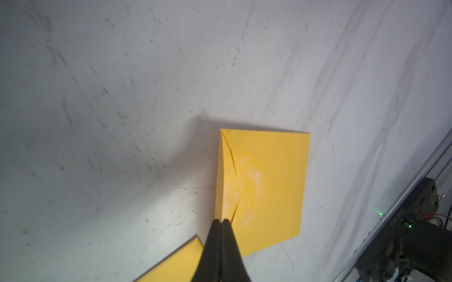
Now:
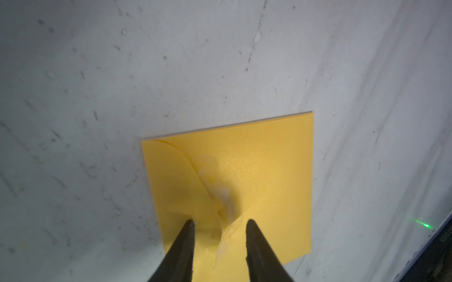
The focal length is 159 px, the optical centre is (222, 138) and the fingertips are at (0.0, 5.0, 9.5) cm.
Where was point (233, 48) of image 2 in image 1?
[224, 50]
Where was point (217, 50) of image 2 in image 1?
[214, 50]
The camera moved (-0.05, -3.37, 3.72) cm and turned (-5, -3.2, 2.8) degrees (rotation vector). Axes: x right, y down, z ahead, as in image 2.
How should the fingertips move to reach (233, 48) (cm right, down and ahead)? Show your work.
Match in image 1: (224, 50)
Lens distortion: small, but non-square pixels can throw off triangulation
Depth by eye ≈ 8.7 cm
Right of the camera ≈ 0.6 cm
Down from the camera ≈ -4.7 cm
From the fingertips = (right, down, depth) - fingertips = (0.6, -4.7, 8.7) - (0.0, 5.0, 9.5) = (0.6, -9.7, -0.8) cm
Would the fingertips close on that exact spot? no
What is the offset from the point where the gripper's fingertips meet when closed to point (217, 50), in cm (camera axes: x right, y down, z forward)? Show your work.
Match in image 1: (214, 50)
Lens distortion: small, but non-square pixels can throw off triangulation
Depth by eye ≈ 8.5 cm
Right of the camera ≈ -0.2 cm
Down from the camera ≈ -4.4 cm
From the fingertips = (right, down, depth) - fingertips = (-0.2, -4.4, 8.5) - (0.0, 5.0, 9.5) = (-0.2, -9.4, -1.0) cm
Would the fingertips close on that exact spot? no
